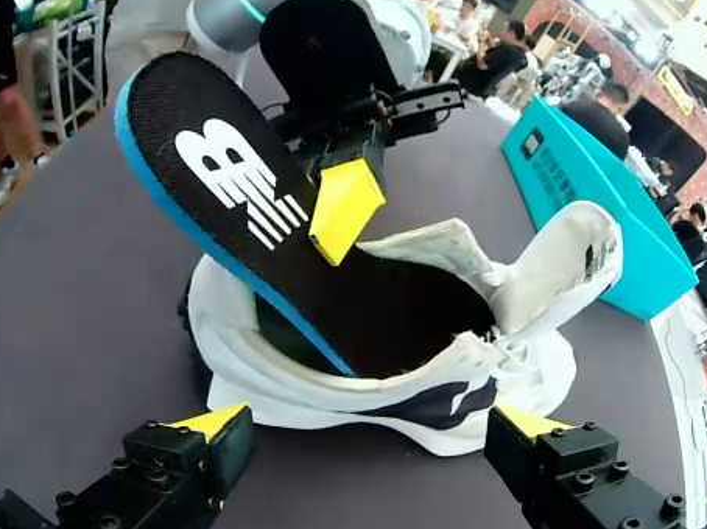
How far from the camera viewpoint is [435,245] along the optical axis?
0.162 meters

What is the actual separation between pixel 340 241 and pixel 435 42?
2507 millimetres

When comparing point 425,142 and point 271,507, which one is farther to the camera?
point 425,142

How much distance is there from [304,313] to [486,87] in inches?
121.55

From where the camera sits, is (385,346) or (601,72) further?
(601,72)

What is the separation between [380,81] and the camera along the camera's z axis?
0.170 meters

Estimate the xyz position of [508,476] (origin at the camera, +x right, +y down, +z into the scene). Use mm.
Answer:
(47, 65, 77)

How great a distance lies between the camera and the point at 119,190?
25.1 centimetres

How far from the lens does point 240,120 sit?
0.334 feet

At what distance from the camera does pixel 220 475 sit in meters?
0.074

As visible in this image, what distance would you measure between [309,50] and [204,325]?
15.7 centimetres

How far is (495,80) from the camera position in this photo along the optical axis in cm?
241.9

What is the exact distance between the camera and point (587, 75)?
2.958 metres

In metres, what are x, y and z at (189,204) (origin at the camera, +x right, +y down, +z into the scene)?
(-0.040, -0.015, 0.073)

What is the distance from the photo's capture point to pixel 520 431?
76 mm

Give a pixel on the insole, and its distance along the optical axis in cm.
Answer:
(228, 173), 8.9 cm

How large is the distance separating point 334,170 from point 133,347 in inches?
6.79

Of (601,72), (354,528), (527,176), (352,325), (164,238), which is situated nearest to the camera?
(352,325)
